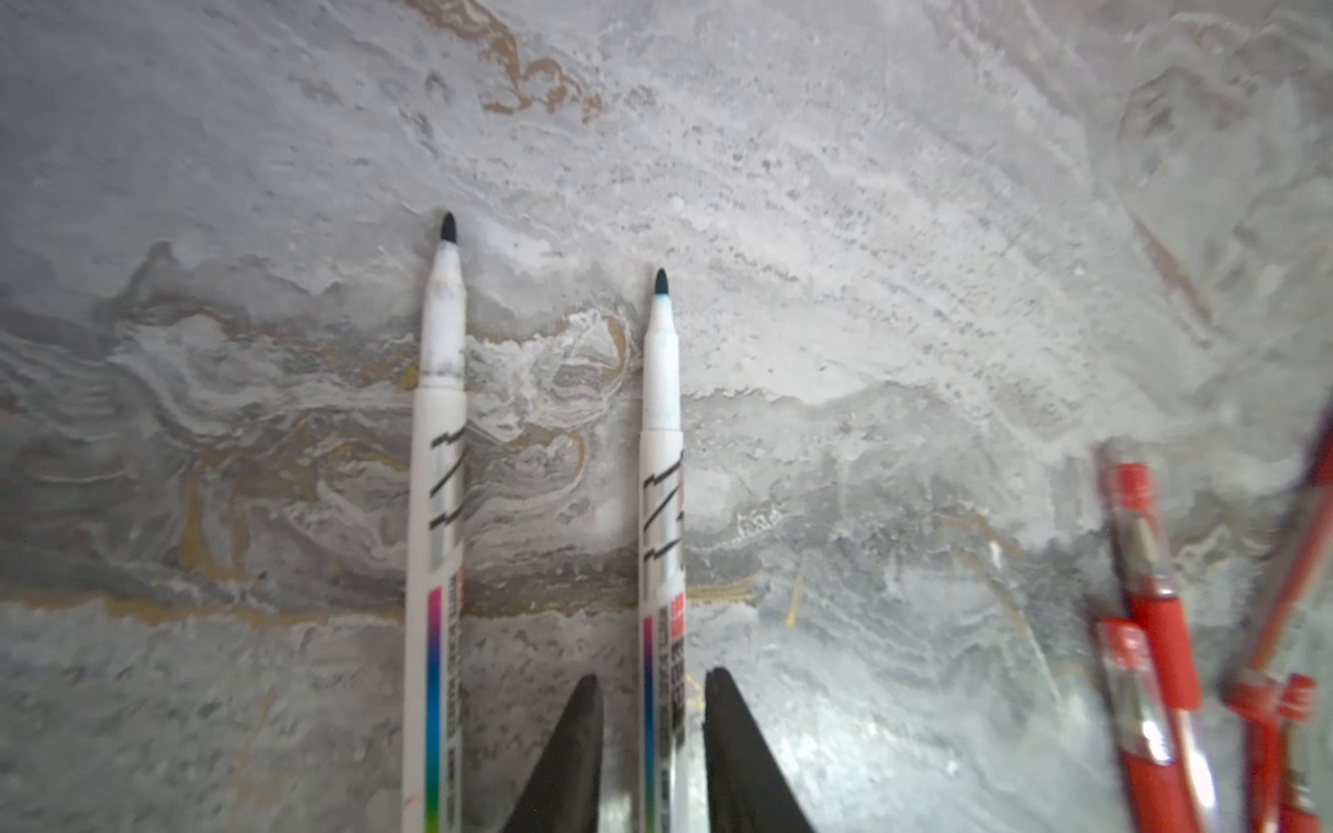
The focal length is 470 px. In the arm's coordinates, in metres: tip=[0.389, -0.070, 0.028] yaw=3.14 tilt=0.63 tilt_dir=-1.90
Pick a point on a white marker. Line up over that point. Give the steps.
White marker: pixel (661, 447)
Going straight down, the gripper lands at: (655, 690)
Offset right in the picture ≈ 0.002 m
Offset up in the picture ≈ 0.047 m
Picture right, in the arm's axes = (cos(yaw), sin(yaw)) = (cos(3.14), sin(3.14)) = (-1.000, 0.002)
Picture up, in the arm's axes = (-sin(yaw), cos(yaw)) = (-0.002, -1.000)
Move = offset right × picture right + offset up × picture up = 0.002 × (-1.000, 0.002) + 0.047 × (-0.002, -1.000) = (-0.002, -0.047) m
New position = tip + move = (0.389, -0.070) + (-0.002, -0.047) = (0.387, -0.117) m
Length of the move = √((-0.002)² + (-0.047)²) = 0.047 m
Lined up already (within 0.02 m)? 0.047 ≥ 0.02, so no
